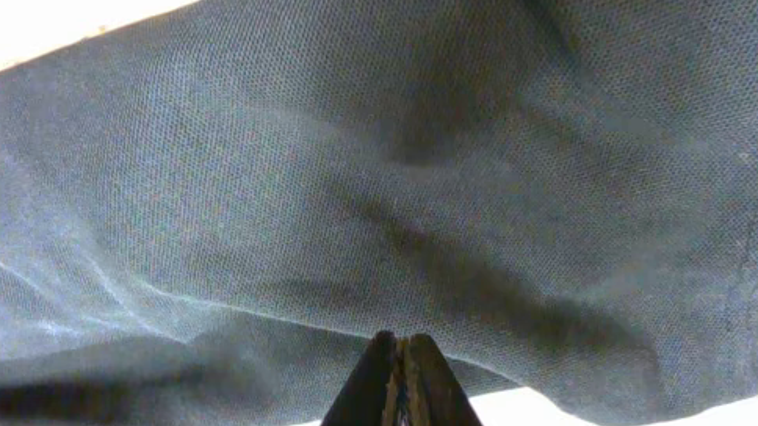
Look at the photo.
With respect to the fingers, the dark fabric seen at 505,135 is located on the right.
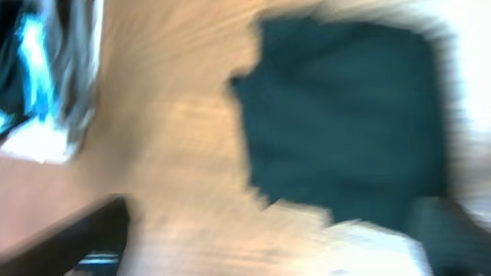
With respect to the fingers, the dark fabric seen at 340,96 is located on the right.
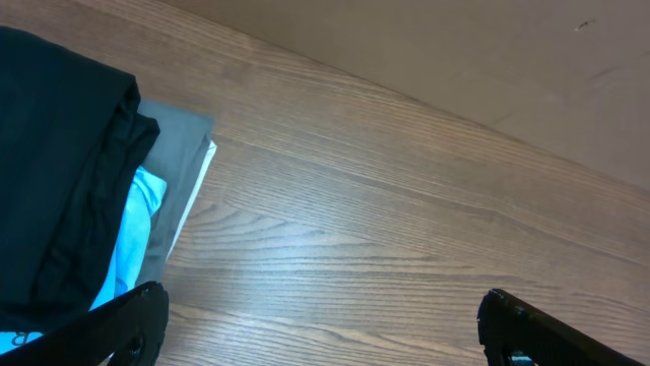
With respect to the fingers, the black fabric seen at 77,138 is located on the left.
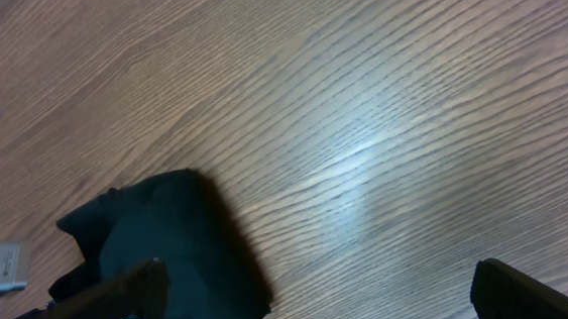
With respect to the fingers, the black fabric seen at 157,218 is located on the left.
